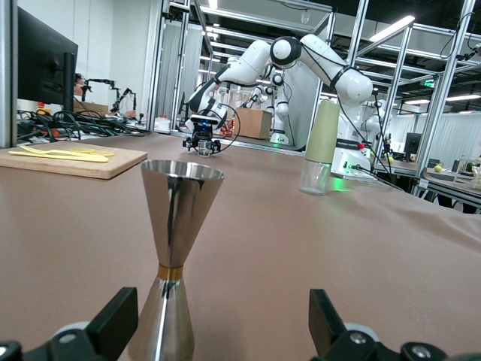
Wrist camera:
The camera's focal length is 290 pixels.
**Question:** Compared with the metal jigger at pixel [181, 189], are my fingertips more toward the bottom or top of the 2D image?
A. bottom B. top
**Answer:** A

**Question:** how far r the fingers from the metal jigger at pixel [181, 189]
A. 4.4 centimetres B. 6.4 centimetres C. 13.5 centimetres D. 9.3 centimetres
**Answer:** B

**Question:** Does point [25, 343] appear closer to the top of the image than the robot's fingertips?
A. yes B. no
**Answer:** B

